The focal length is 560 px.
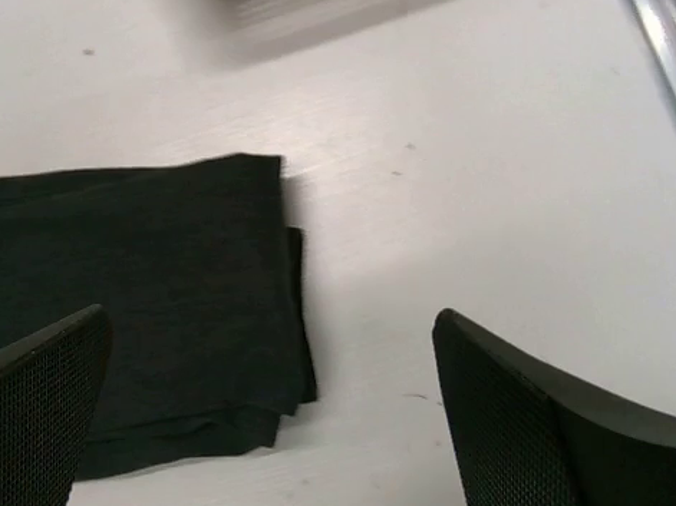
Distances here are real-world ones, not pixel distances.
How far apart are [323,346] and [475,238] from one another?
13.4cm

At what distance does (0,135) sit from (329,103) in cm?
27.2

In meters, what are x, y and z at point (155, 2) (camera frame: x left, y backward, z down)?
(0.146, -0.440, -0.202)

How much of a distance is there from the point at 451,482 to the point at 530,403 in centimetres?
33.9

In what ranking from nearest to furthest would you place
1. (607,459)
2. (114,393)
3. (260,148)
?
(607,459) < (114,393) < (260,148)

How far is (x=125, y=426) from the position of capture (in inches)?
14.59

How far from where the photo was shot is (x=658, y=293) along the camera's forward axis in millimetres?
400

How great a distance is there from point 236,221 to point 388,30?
0.184 meters

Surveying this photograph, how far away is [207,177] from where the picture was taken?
398 mm

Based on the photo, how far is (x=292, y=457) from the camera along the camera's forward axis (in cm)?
40.9

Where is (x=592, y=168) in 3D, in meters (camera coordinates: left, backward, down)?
(-0.178, -0.409, -0.059)

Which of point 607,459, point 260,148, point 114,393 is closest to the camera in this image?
point 607,459

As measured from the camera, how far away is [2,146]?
0.441 meters

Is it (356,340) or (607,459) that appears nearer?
(607,459)

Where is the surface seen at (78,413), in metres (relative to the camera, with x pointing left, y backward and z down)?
(0.061, -0.126, 0.038)

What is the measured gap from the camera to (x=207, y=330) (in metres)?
0.385

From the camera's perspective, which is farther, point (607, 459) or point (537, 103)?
point (537, 103)

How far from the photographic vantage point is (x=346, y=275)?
41.5cm

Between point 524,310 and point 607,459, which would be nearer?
point 607,459

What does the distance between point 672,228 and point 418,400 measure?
211 mm

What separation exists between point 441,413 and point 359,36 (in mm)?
284

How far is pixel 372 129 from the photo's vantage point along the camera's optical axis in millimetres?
421

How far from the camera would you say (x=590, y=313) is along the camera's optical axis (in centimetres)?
40.2
